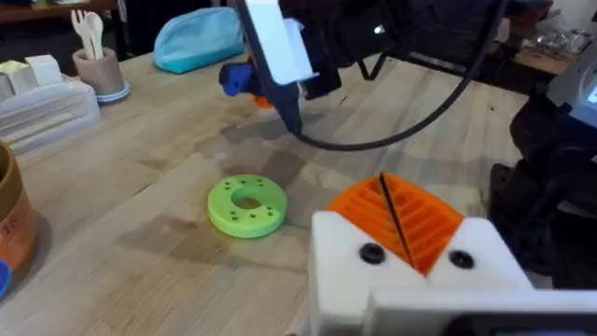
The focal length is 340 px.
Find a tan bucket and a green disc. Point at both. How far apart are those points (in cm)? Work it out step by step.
Tan bucket: pixel (14, 224), depth ≈ 26.3 cm
Green disc: pixel (247, 205), depth ≈ 39.8 cm
Difference in the image plane ≈ 16.2 cm
Depth difference = 39.8 - 26.3 = 13.5 cm
Straight-line distance = sqrt(difference in the image plane^2 + depth difference^2) = sqrt(16.2^2 + 13.5^2) = 21.1 cm
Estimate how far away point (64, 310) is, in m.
0.279
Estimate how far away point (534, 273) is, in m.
0.374
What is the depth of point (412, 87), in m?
0.765
